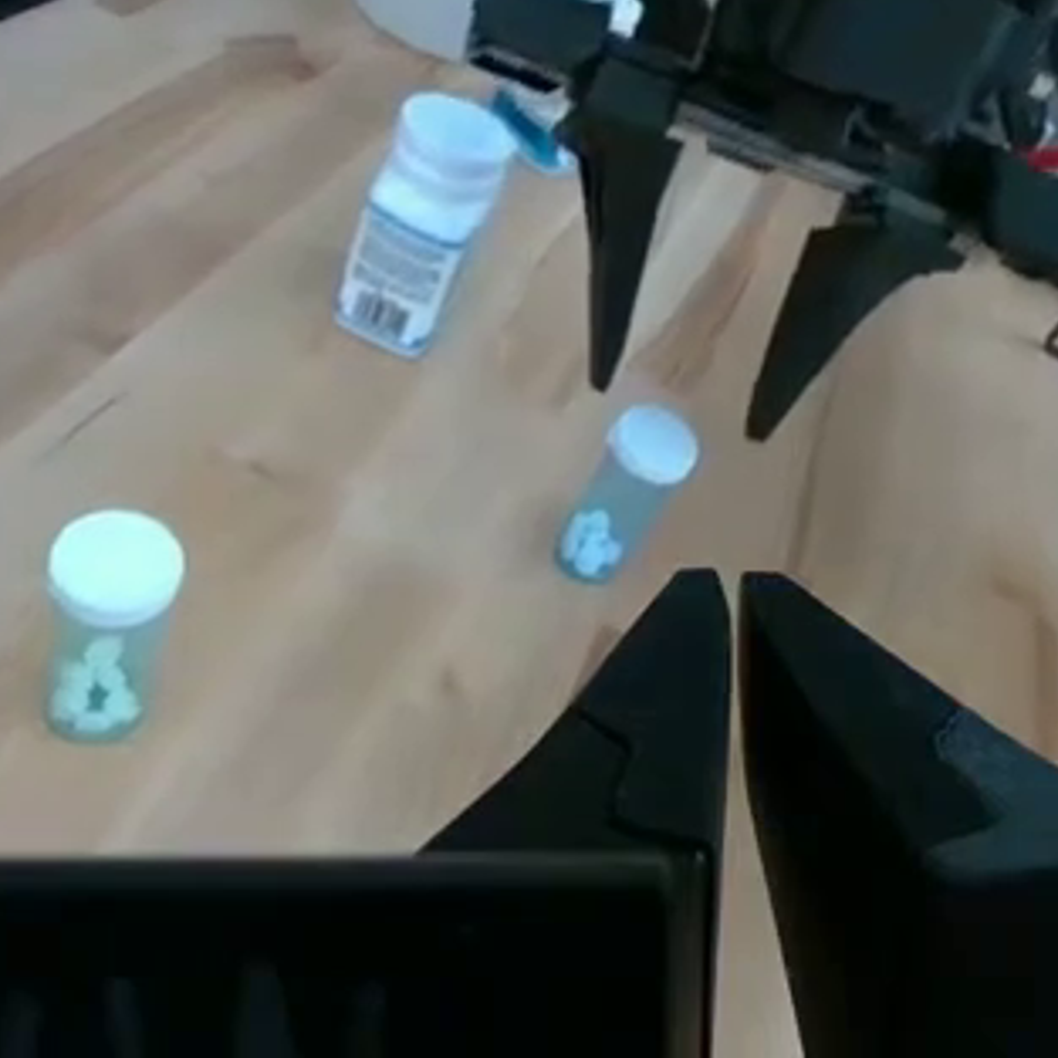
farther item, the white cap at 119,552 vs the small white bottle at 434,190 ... the small white bottle
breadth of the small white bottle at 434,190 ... 3.6 centimetres
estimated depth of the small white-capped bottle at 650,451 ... 33.4 centimetres
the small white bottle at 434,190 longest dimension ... 9.3 centimetres
